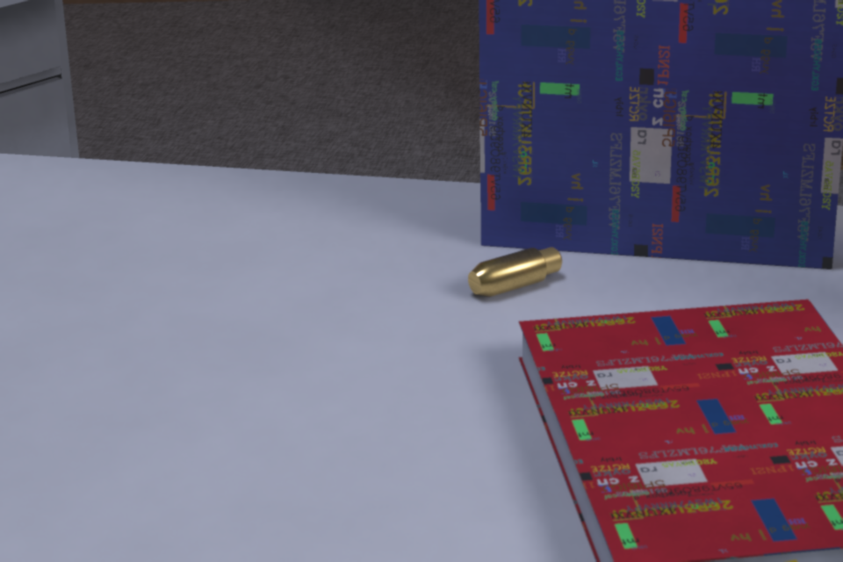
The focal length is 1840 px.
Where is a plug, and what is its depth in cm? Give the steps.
Location: (514, 270)
Endpoints: (510, 254), (519, 287)
Apparent size = sqrt((519 - 510)^2 + (287 - 254)^2) = 34 px
True size ≈ 1.8 cm
Distance = focal length * true size / apparent size = 1840 * 1.8 / 34 = 97.4 cm
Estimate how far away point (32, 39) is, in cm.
210.8
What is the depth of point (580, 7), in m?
0.966
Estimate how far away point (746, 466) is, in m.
0.776
